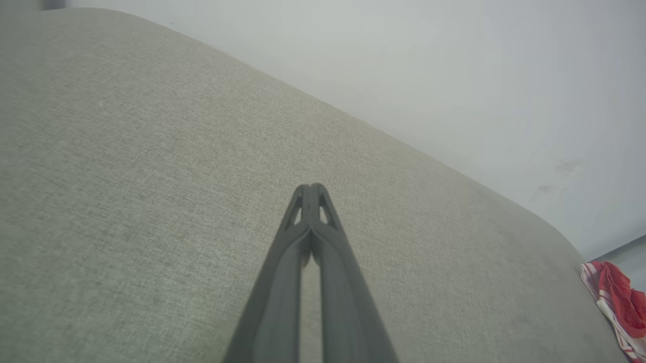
Q: Which of these is closer to the viewer: the spot at (478,64) or the spot at (115,133)?
A: the spot at (115,133)
Q: Depth-wise, which is further back, the spot at (222,248) or the spot at (432,71)?
A: the spot at (432,71)
Q: Would you say the spot at (348,19) or the spot at (374,209) is farther from the camera?
A: the spot at (348,19)
Q: Compute the norm of the vector from the spot at (478,64) to the spot at (348,19). A rough figure will do.
A: about 12 in
Q: Report the depth value at the spot at (307,54). A rough figure will do.
A: about 23 in
Q: The spot at (307,54) from the spot at (115,133), distance? A rough figure will do.
A: about 19 in
Q: what is distance between the spot at (222,248) and the spot at (374,209)
A rough figure will do.
A: about 6 in
